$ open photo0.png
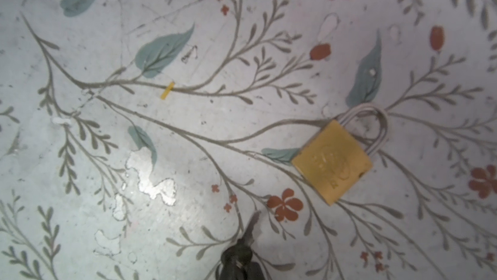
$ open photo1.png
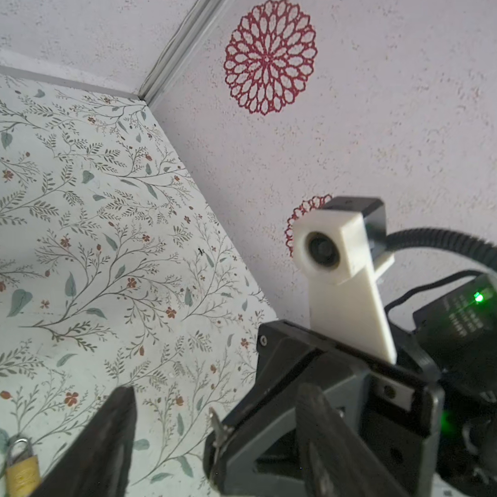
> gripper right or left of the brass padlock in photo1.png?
right
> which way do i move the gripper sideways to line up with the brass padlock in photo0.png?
right
